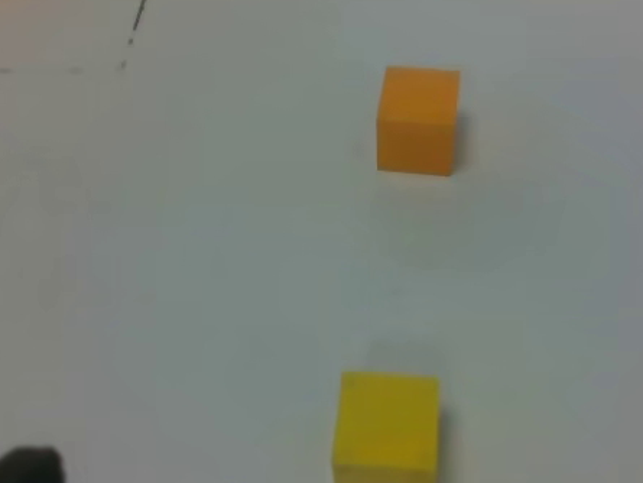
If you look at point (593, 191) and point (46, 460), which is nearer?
point (46, 460)

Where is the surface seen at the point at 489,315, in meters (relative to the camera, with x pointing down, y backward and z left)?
(0.030, -0.349, -0.067)

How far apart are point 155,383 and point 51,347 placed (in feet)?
0.149

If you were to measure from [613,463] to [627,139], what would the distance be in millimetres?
164

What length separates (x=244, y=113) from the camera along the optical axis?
0.423m

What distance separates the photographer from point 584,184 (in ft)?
1.281

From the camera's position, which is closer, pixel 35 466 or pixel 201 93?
pixel 35 466

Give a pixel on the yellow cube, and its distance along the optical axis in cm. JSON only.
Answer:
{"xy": [386, 437], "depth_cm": 28.6}

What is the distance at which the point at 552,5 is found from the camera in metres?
0.468

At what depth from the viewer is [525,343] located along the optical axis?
0.340m

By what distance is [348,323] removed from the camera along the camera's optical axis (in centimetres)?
34.8

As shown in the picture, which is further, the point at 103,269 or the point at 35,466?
the point at 103,269

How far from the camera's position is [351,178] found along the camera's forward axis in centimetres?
39.5

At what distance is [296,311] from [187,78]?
0.149 metres

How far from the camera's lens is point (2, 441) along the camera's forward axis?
0.323 m

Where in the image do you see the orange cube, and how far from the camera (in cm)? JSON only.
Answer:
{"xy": [419, 120], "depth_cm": 37.0}

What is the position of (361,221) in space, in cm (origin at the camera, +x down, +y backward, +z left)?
(-0.8, -38.0, -1.8)

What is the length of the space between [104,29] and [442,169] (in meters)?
0.197

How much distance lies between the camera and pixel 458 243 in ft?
1.219
